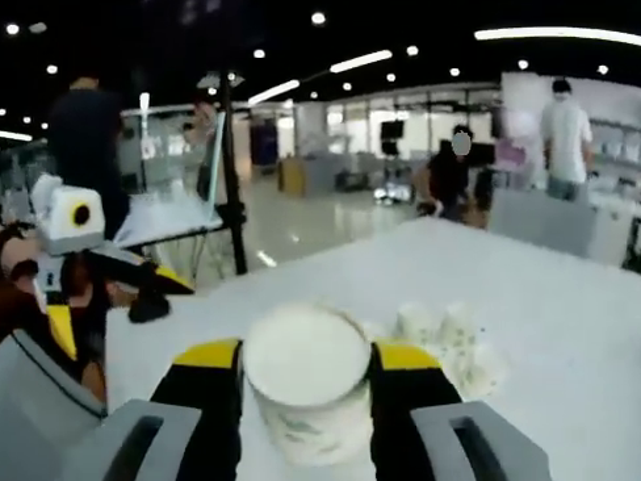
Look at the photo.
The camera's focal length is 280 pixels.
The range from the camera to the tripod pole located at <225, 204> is 30.3 inches.
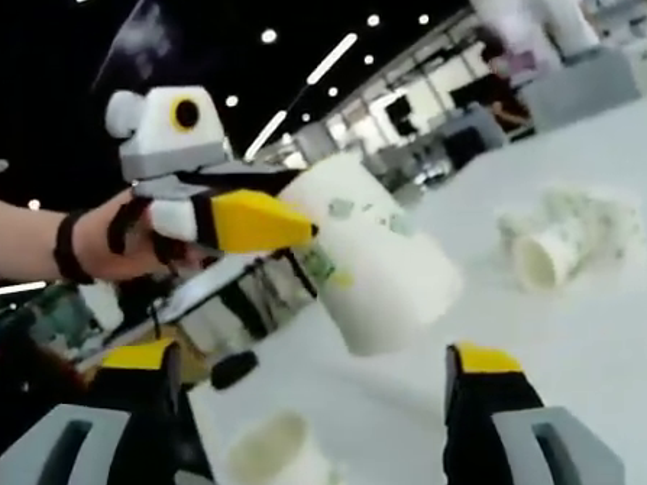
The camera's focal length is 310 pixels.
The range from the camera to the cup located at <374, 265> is 5.2 inches.
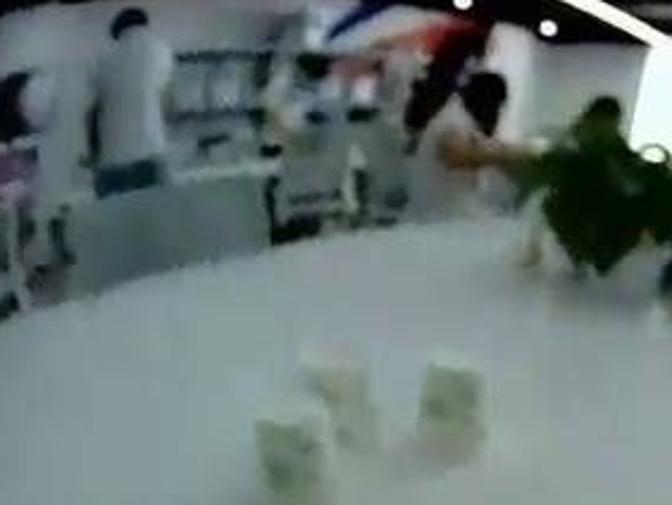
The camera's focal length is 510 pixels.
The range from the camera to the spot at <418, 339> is 24.5 inches.
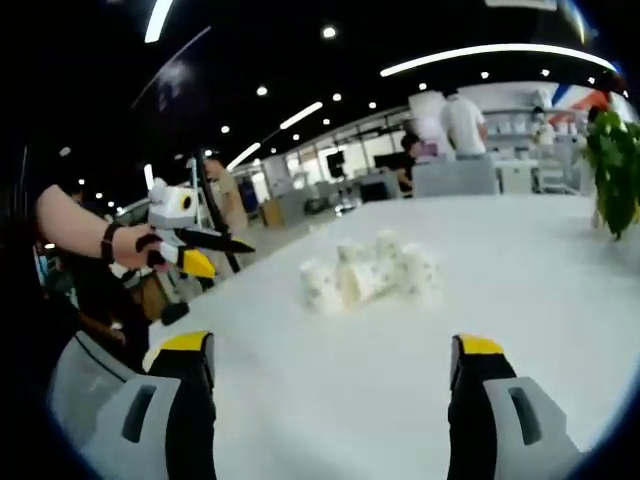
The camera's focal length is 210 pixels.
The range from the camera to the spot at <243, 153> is 195.2 inches.
